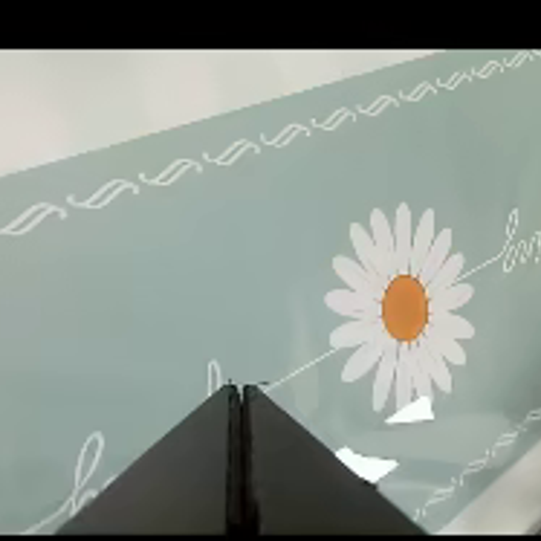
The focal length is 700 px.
> Which is nearer to us in this shot, the point at (499,264) or the point at (137,195)?
The point at (137,195).
> How far away from the viewer does the point at (253,88) sit?
About 13.3 inches.
> Camera distance of the point at (504,192)?
About 17.5 inches.
> The point at (227,325) nearer to the lens than the point at (65,302)? Answer yes or no.
No.
> what is distance of the point at (449,250) to the camera
About 16.3 inches.
> How long would a straight line from the point at (449,250) to the point at (65,302) be?
About 9.2 inches.
